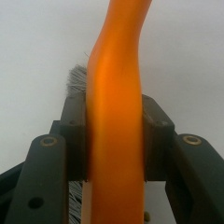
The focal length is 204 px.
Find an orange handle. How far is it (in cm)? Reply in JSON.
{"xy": [115, 84], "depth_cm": 7.8}
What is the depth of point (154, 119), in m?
0.077
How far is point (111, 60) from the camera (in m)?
0.076
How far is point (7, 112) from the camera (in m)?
0.158
